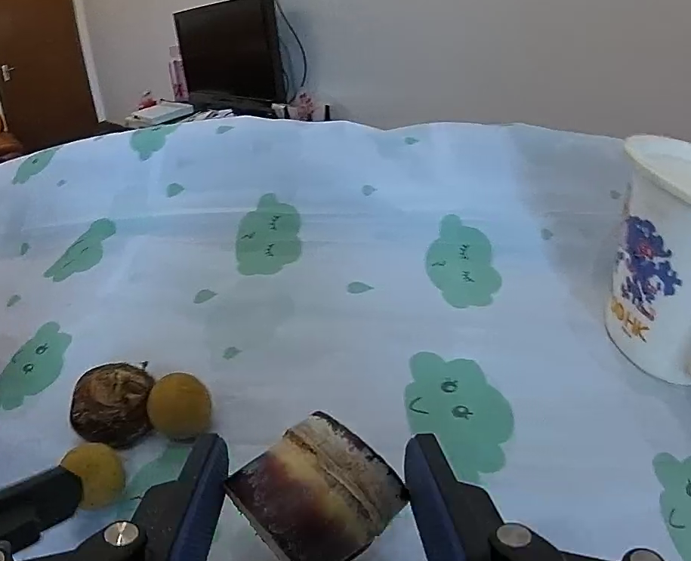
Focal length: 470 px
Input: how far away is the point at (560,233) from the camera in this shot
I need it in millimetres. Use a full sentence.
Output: The point at (560,233) sits 263 millimetres from the camera.
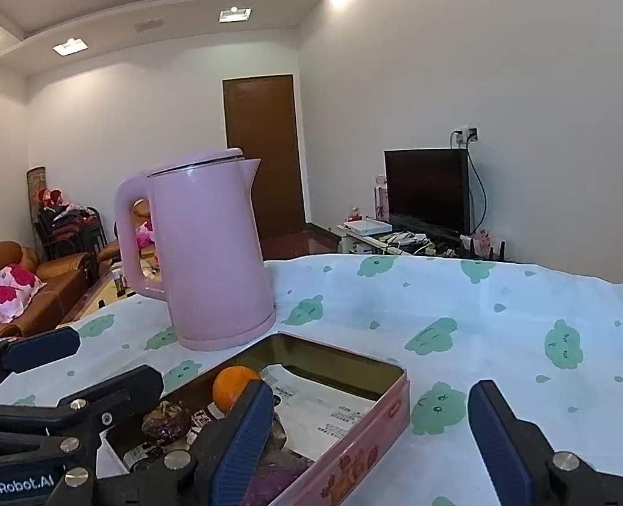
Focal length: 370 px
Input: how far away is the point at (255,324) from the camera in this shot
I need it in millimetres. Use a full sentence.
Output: The point at (255,324) sits 448 millimetres from the camera.
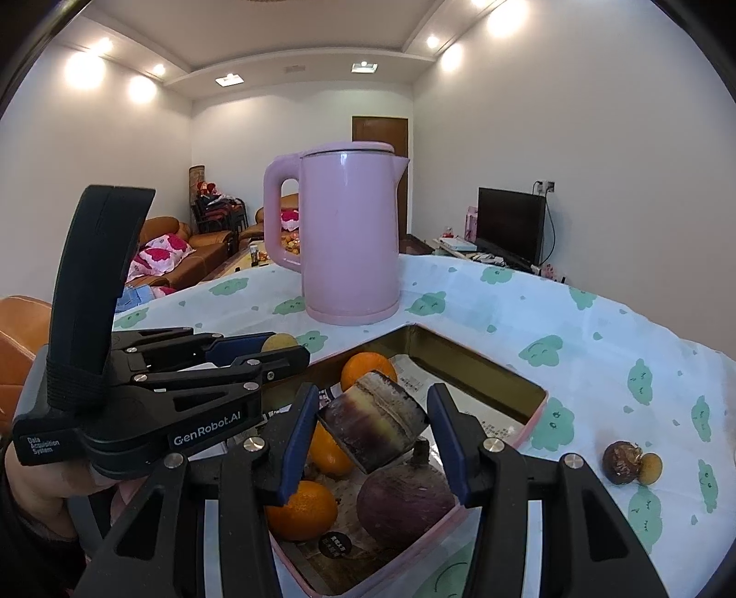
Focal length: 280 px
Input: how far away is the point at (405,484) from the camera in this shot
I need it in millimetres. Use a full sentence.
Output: The point at (405,484) sits 118 millimetres from the camera.
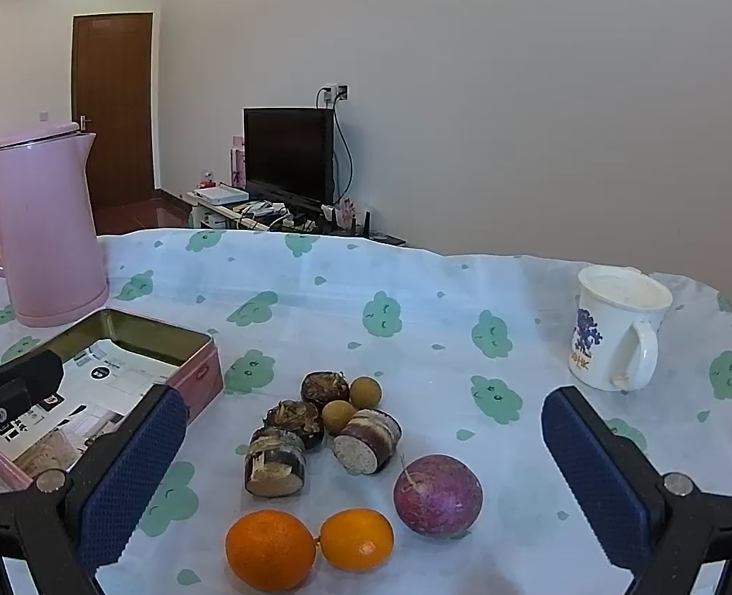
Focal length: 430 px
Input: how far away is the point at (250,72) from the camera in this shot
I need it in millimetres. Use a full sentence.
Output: The point at (250,72) sits 2343 millimetres from the camera.
